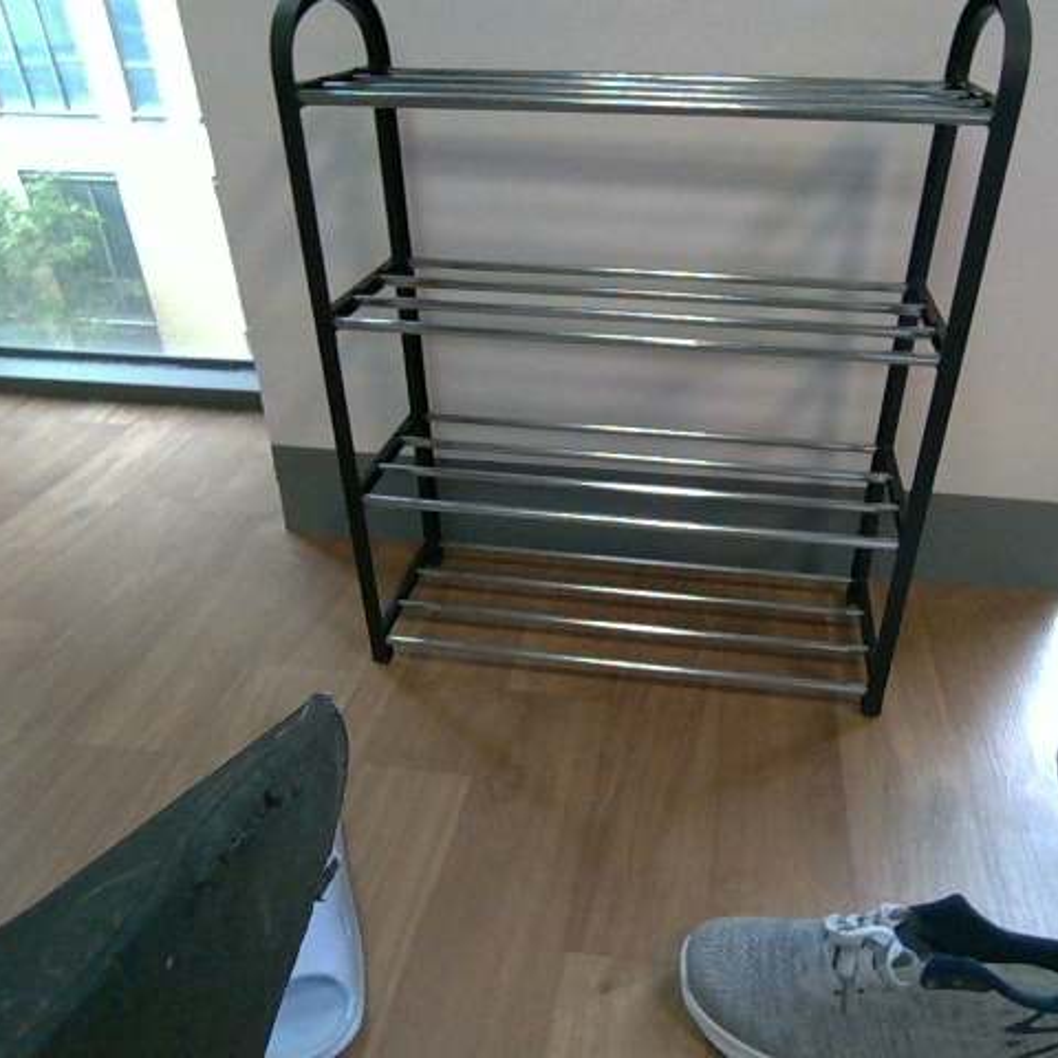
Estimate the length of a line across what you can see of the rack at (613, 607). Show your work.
Physical size ≈ 48.4 cm
Opposite edges: (320, 358), (962, 358)
Size in pixels = 962 - 320 = 642 px
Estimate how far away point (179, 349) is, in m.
1.614
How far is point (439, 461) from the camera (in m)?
1.006
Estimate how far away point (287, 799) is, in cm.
8.4
